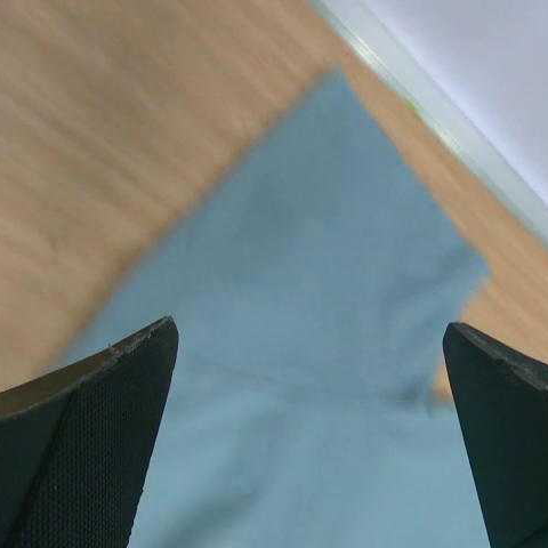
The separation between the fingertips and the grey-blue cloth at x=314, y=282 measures 142 mm.
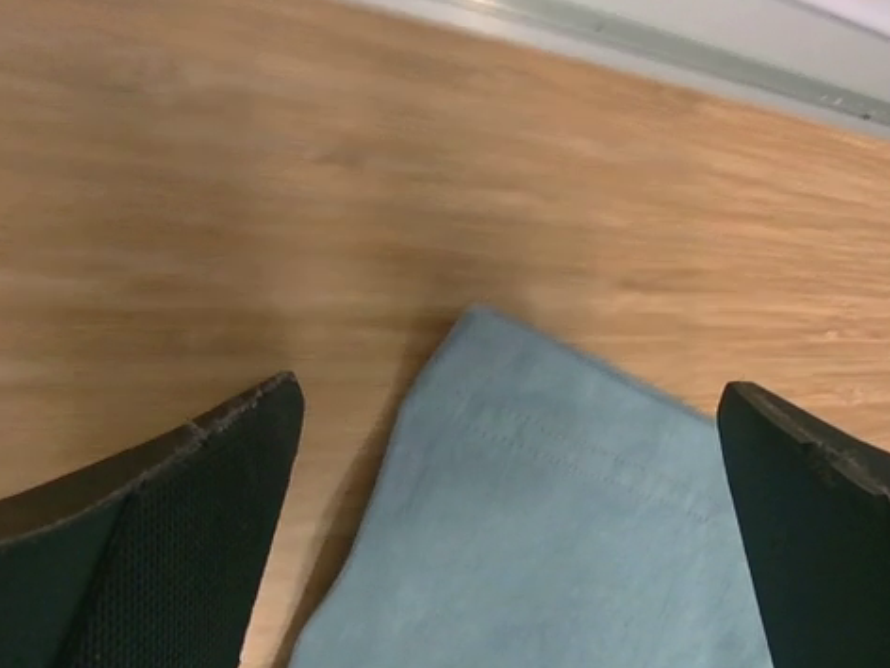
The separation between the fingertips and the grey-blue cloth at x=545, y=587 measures 72 mm.
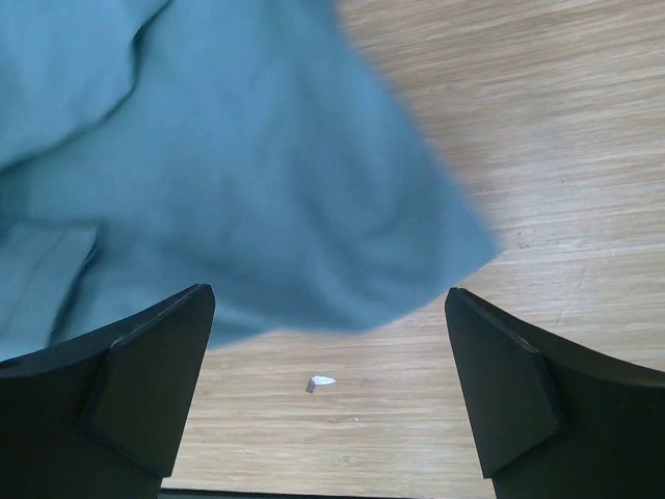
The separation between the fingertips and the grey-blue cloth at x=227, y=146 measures 151 mm.
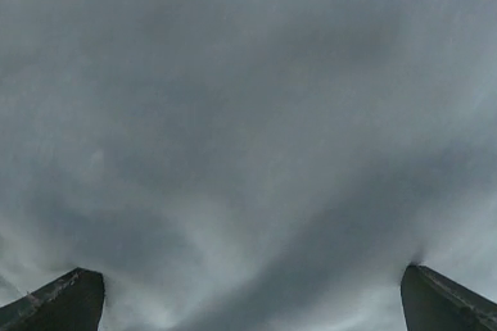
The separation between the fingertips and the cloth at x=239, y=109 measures 48 mm.
